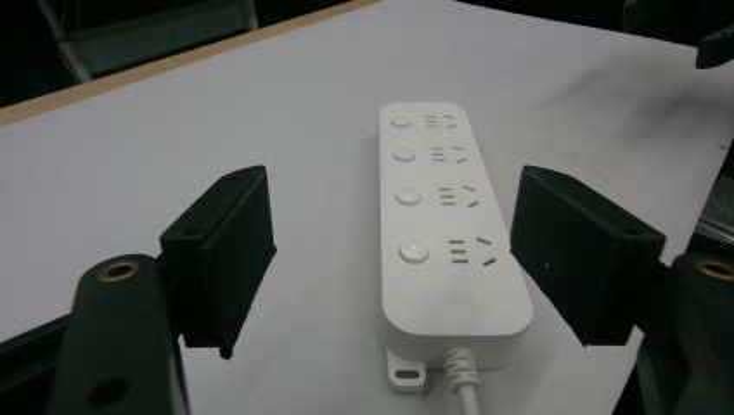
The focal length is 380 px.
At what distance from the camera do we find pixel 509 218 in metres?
0.25

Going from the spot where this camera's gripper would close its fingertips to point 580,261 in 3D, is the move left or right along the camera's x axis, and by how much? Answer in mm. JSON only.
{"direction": "right", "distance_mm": 38}

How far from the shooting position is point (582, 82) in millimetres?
402

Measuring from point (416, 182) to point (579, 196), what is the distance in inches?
5.74

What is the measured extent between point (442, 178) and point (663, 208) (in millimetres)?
157

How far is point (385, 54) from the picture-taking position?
1.572 feet

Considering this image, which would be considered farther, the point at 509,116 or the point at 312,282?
the point at 509,116

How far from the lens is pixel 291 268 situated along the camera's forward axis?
224 mm

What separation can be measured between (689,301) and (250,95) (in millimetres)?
409

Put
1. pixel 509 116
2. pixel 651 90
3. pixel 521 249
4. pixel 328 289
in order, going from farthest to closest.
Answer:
1. pixel 651 90
2. pixel 509 116
3. pixel 328 289
4. pixel 521 249

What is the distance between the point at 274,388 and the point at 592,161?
279 millimetres

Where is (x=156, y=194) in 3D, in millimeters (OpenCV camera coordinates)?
(-159, -10, 282)

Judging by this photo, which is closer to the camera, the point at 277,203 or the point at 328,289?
the point at 328,289

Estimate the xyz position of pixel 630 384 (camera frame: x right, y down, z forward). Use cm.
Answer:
(12.2, 8.2, 17.2)

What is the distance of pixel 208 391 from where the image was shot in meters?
0.17

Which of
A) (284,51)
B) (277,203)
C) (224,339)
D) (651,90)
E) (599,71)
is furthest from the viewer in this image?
(284,51)

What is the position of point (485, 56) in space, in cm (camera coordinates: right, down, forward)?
(14.7, -18.8, 46.4)

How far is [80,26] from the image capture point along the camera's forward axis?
1.46m

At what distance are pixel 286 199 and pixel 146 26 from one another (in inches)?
71.01

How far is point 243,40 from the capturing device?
56.0 cm

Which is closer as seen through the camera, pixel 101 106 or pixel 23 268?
pixel 23 268

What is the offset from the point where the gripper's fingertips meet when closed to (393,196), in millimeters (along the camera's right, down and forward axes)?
(6, -9, 111)

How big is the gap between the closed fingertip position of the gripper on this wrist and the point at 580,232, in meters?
0.05

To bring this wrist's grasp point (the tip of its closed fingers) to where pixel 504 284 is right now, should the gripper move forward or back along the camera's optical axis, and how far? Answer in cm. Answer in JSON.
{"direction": "forward", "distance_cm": 6.3}

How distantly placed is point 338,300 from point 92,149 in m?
0.28

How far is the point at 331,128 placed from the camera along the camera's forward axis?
13.61 inches

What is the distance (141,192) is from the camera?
0.932ft
